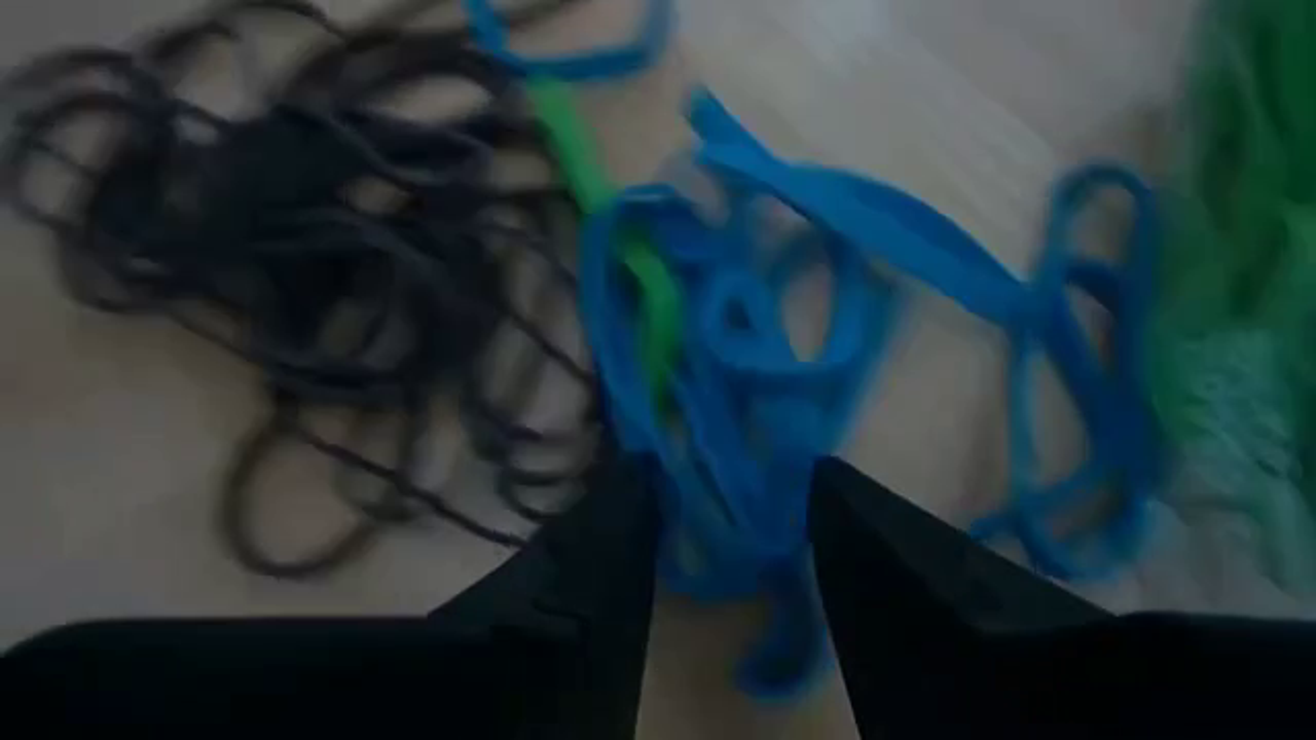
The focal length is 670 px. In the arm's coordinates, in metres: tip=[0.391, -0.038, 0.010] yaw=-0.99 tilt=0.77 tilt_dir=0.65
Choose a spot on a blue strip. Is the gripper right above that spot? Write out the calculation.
Blue strip: at (765, 403)
Where the gripper would land: (728, 487)
Offset right in the image: about 0.006 m
Offset up in the image: about 0.015 m
Image right, in the arm's axes = (cos(yaw), sin(yaw)) = (cos(-0.99), sin(-0.99)) = (0.549, -0.836)
Image up, in the arm's axes = (-sin(yaw), cos(yaw)) = (0.836, 0.549)
Move = offset right * image right + offset up * image up = 0.006 * (0.549, -0.836) + 0.015 * (0.836, 0.549) = (0.016, 0.003) m
New position = tip + move = (0.391, -0.038) + (0.016, 0.003) = (0.407, -0.035) m
Distance to move = sqrt(0.016^2 + 0.003^2) = 0.016 m
Lined up (within 0.02 m)? 0.016 < 0.02, so yes
